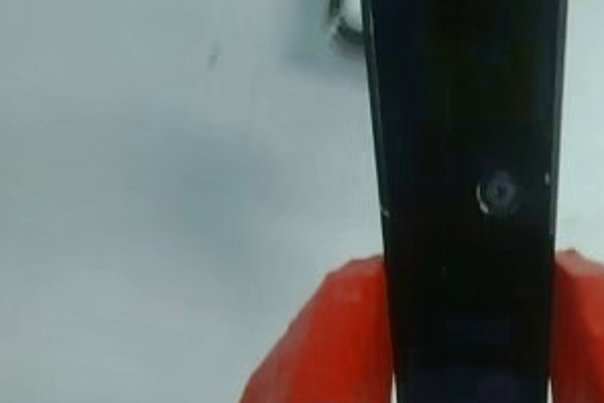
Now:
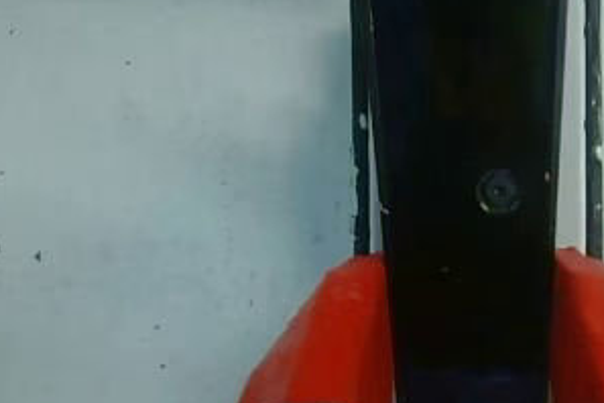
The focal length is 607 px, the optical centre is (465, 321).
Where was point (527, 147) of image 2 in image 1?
on the gripper
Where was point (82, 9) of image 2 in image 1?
out of view
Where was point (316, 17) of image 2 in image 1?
out of view
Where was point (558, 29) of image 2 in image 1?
on the gripper
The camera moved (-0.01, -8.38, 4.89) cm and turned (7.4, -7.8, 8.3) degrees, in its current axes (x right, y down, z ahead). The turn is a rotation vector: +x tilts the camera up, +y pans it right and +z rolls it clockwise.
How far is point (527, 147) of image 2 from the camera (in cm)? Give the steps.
Match in image 1: it moves with the camera, so can't triangulate
Depth by eye ≈ 10.0 cm
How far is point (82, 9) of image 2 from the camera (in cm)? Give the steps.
Match in image 1: out of view, so can't triangulate
Depth by eye ≈ 13.9 cm
